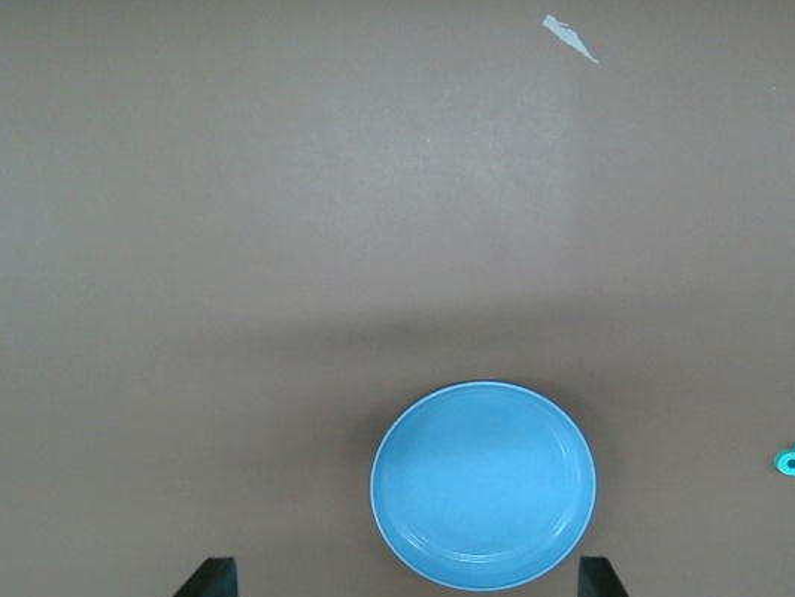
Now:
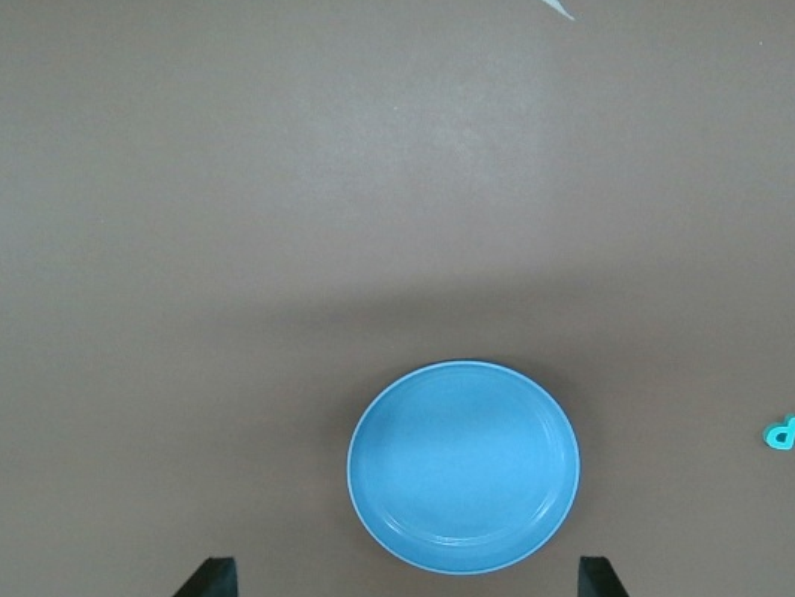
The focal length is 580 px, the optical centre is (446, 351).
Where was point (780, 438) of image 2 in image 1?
[791, 464]
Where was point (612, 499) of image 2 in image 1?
[626, 520]
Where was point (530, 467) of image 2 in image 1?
[547, 487]
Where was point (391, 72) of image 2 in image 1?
[425, 107]
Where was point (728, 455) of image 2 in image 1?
[740, 480]
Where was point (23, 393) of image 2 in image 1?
[60, 403]
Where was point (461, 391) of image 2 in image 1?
[483, 411]
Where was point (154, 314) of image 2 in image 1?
[190, 330]
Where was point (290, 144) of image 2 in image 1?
[327, 172]
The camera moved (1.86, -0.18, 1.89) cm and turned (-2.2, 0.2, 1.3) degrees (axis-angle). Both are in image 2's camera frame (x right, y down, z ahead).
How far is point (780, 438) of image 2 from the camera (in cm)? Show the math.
Match in image 1: (791, 464)
Lens distortion: small
Without the rotation = (791, 464) rotated by (2.2, -0.2, -1.3) degrees = (788, 433)
Parallax in x = 788 - 780 = 8 px, too small to triangulate
Depth by eye ≈ 51.5 cm
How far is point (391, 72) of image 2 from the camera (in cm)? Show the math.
Match in image 1: (425, 107)
Lens distortion: small
Without the rotation = (425, 107) rotated by (2.2, -0.2, -1.3) degrees = (417, 81)
Parallax in x = 417 - 391 = 26 px
Pixels from centre = 417 - 446 = -29 px
Depth = (focal length · move right - pixels from centre · move ahead) / parallax = (580 · 1.86 - (-29) · 1.89) / 26 = (1078.8 - (-54.81)) / 26 = 1133.61 / 26 = 43.6 cm
